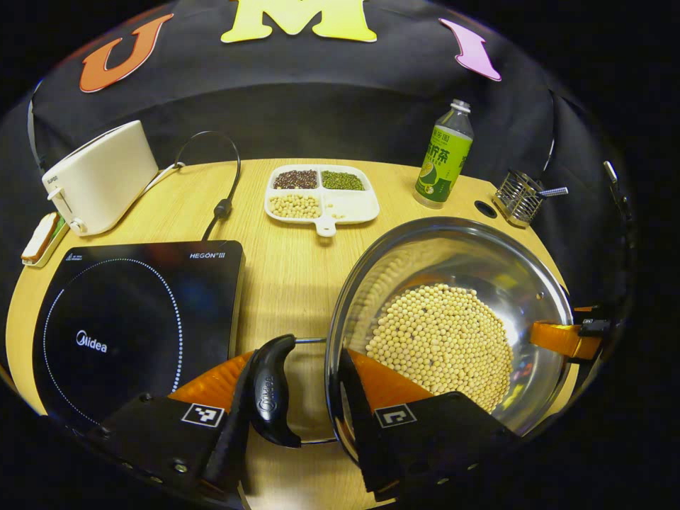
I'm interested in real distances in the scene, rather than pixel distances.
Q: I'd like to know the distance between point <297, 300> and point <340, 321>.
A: ~9.7cm.
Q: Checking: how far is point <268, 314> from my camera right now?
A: ~19.2cm.
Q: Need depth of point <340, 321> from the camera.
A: ~11.9cm.
